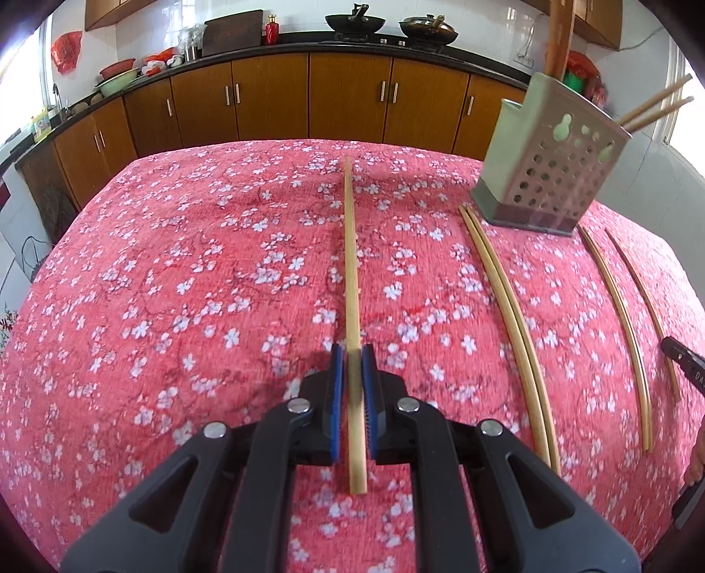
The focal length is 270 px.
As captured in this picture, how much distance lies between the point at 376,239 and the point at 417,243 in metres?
0.030

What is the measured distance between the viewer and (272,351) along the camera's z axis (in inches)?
5.04

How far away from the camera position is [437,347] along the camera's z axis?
5.42 inches

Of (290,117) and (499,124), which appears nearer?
(499,124)

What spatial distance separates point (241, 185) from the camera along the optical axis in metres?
0.219

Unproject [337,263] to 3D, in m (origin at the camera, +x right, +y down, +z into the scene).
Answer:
(-0.009, -0.015, 0.169)

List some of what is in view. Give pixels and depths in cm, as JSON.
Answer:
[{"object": "perforated grey utensil holder", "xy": [547, 162], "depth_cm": 16.1}, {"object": "bamboo chopstick", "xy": [351, 264], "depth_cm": 16.4}, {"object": "red floral tablecloth", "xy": [176, 287], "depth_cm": 14.7}]

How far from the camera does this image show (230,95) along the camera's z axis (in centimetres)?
100.1

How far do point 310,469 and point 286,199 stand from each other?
0.626 ft

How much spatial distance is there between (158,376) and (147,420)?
2.5cm

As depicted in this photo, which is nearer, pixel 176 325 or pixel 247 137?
pixel 176 325

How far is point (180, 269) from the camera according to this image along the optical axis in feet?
0.514

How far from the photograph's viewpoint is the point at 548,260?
191 millimetres

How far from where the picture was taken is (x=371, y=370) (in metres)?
0.102

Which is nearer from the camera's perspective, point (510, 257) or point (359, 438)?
point (359, 438)

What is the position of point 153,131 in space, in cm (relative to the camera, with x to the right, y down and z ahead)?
(-115.8, -91.9, 107.4)

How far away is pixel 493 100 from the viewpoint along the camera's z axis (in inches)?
38.63

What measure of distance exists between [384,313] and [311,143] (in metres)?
0.243
